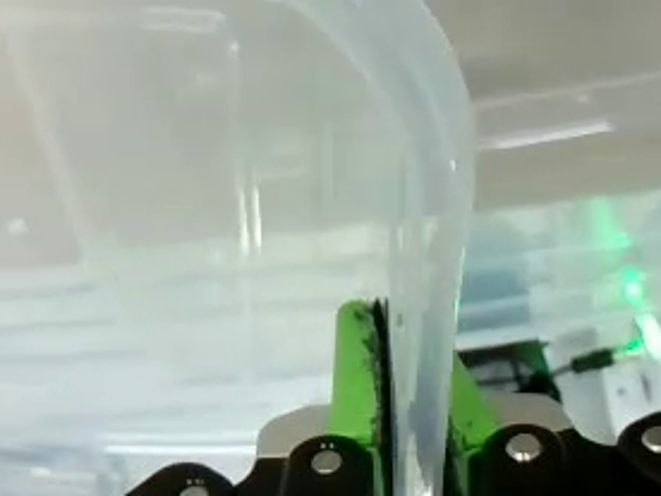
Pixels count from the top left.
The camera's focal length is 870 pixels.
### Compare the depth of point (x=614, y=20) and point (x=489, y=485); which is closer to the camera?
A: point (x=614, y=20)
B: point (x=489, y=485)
B: point (x=489, y=485)

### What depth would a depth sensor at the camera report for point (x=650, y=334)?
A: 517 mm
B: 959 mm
A: 517 mm

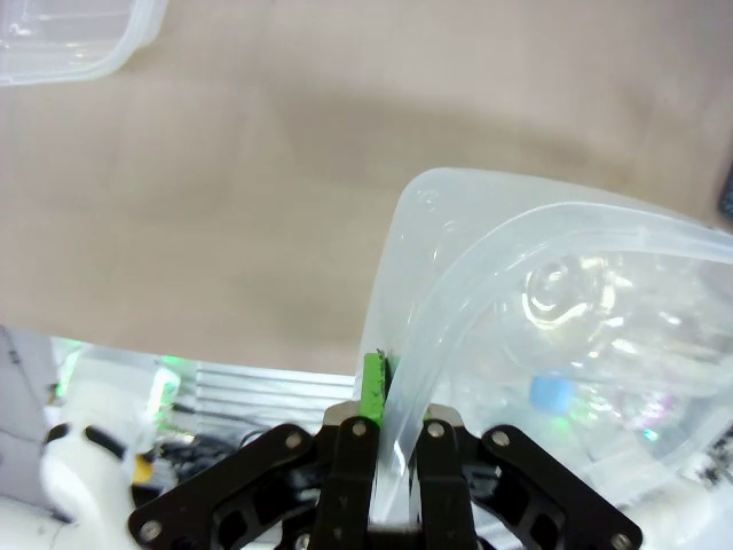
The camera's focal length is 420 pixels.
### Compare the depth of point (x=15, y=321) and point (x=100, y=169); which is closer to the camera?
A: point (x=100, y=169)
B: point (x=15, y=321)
A: point (x=100, y=169)

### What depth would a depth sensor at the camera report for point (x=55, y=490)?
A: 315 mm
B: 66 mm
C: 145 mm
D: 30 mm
A: 315 mm

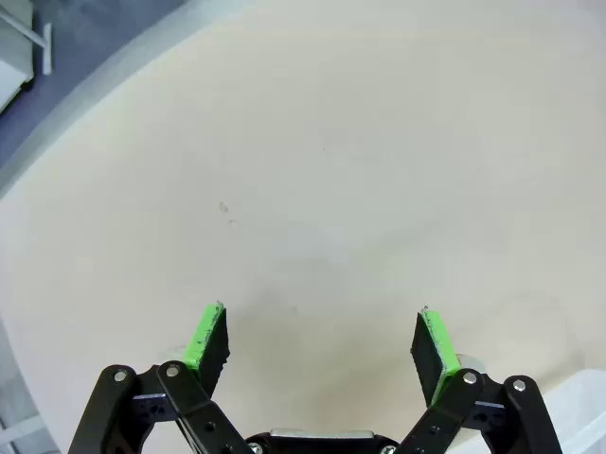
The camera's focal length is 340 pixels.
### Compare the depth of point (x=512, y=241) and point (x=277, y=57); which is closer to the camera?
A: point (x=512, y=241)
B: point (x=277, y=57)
A: point (x=512, y=241)

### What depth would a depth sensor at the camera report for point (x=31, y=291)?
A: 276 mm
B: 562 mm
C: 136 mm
A: 276 mm

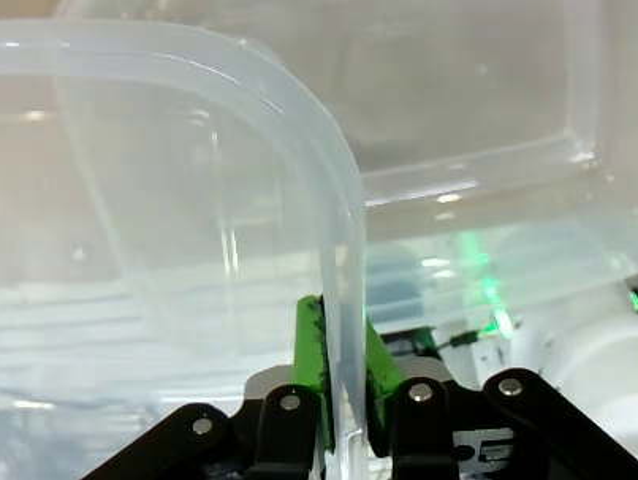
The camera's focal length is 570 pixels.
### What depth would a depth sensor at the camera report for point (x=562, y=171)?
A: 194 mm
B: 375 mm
B: 375 mm

